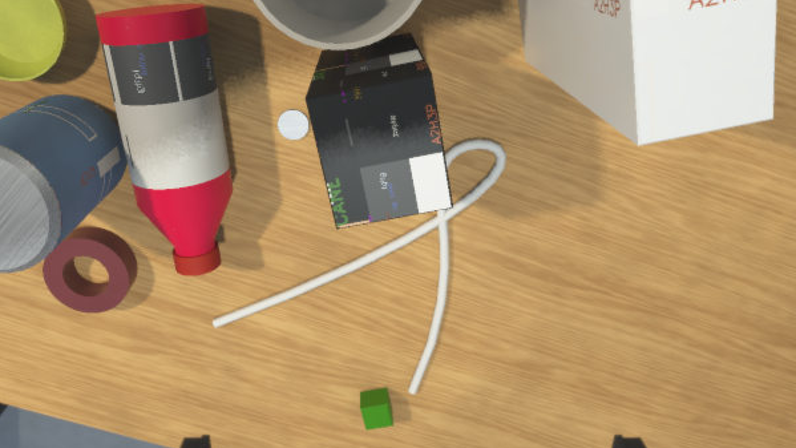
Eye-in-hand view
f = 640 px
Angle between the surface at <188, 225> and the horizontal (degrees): 31°
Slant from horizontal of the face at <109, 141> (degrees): 90°
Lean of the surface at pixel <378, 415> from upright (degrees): 89°
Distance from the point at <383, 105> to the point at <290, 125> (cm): 14.7 cm
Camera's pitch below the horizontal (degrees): 65°
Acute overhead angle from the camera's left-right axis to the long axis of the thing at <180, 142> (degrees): 87°
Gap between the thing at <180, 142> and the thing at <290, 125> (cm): 3.6 cm
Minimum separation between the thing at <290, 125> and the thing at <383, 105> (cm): 1.9 cm
